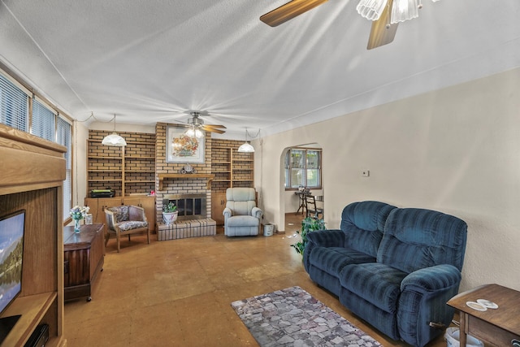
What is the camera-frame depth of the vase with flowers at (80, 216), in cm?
306.5
